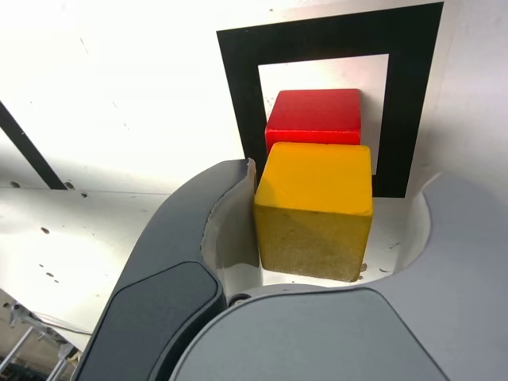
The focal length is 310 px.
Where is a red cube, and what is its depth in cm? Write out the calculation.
Location: (313, 119)
Opposite edges: (266, 122), (360, 116)
Apparent span = sqrt((360 - 266)^2 + (122 - 116)^2) = 94 px
True span: about 4.0 cm
Depth = focal length * true span / apparent span = 310 * 4.0 / 94 = 13.2 cm
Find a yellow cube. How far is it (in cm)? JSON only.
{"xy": [317, 202], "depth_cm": 10.4}
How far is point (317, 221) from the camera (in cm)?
10.4
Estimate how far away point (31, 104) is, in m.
0.211
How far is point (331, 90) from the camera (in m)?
0.155
